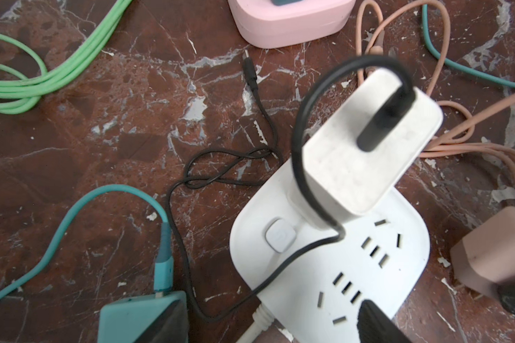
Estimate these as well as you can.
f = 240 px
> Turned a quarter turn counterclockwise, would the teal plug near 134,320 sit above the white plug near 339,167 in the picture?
no
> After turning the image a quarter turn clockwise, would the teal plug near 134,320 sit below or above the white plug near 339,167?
above
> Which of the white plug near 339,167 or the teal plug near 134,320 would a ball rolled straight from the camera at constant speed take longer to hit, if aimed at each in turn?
the teal plug
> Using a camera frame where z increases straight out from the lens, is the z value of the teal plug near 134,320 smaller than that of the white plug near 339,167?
no
